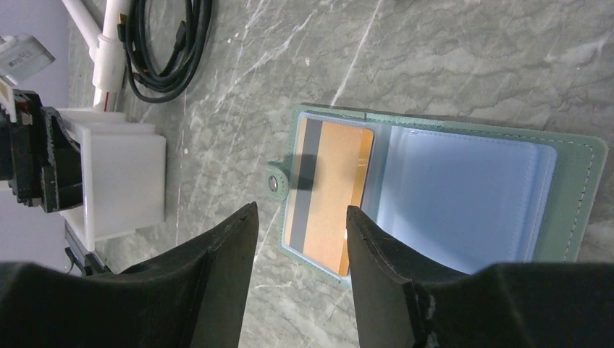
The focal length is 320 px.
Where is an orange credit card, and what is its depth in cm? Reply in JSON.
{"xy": [333, 144], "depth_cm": 18.2}
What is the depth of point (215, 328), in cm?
8.6
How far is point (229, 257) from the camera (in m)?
0.099
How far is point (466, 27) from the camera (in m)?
0.140
